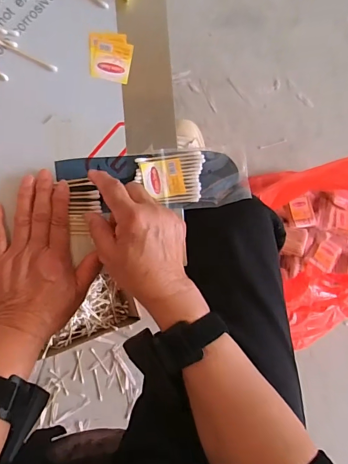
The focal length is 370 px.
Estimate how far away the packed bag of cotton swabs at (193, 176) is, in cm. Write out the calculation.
Edge pixels: (135, 181), (247, 171)
True size ≈ 12.2 cm
Size in pixels = √((247 - 135)² + (181 - 171)²) = 112 px
Depth = focal length · true size / size in pixels = 370 · 12.2 / 112 = 40.3 cm
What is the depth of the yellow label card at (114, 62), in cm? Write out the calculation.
Edge pixels: (110, 43), (110, 81)
True size ≈ 4.2 cm
Size in pixels = 81 - 43 = 38 px
Depth = focal length · true size / size in pixels = 370 · 4.2 / 38 = 40.9 cm
